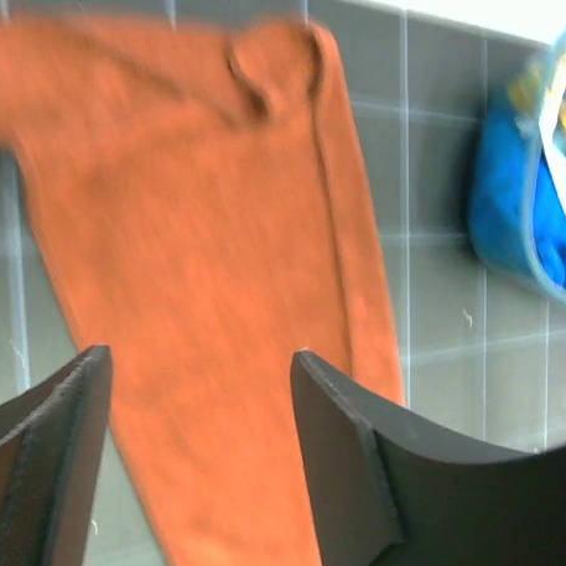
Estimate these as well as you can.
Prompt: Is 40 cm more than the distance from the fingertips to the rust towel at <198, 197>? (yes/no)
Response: yes

